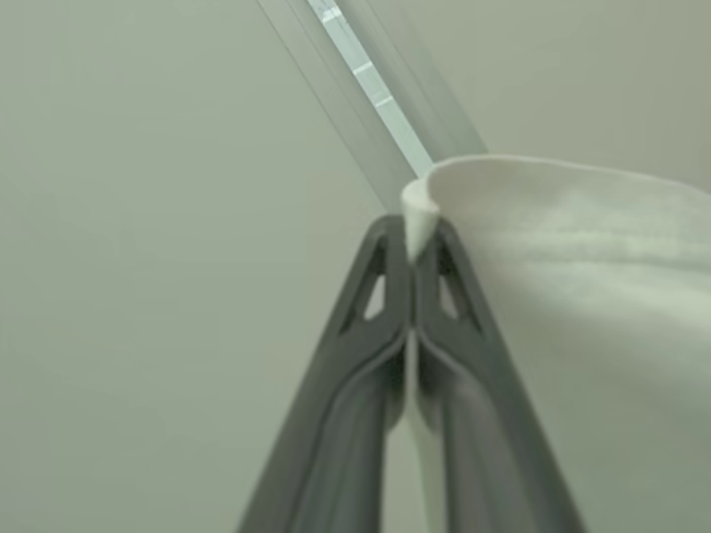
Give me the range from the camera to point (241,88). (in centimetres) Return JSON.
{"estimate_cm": 45.8}
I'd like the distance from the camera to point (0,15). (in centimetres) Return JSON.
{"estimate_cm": 44.3}
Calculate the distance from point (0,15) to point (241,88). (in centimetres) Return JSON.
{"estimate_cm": 17.2}
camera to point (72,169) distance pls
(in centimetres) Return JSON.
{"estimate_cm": 44.5}
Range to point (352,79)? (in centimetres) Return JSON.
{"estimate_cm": 46.4}
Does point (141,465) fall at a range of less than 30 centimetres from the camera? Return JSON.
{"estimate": false}
